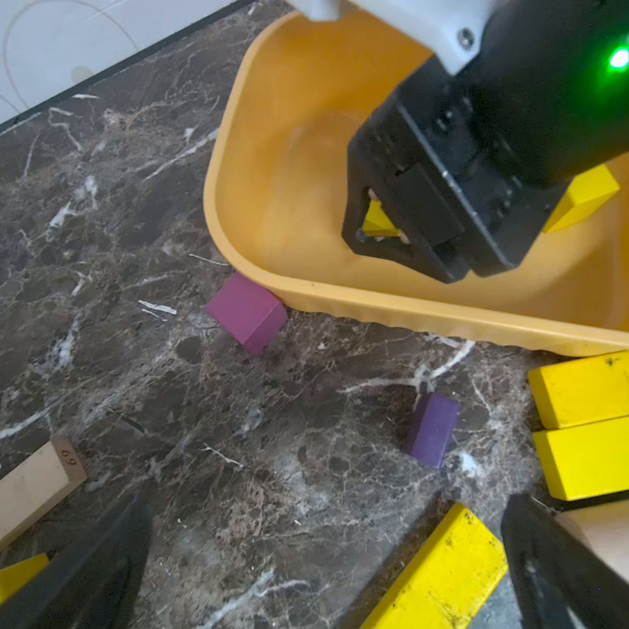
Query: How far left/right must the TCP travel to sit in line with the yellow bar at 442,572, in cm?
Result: 5.3 cm to the right
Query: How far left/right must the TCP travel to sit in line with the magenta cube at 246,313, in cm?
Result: 4.2 cm to the left
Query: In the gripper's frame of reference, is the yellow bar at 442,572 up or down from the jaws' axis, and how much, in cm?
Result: 8.4 cm down
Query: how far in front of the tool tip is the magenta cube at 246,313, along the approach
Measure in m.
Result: 0.104 m
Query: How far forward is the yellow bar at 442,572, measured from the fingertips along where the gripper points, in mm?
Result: 32 mm
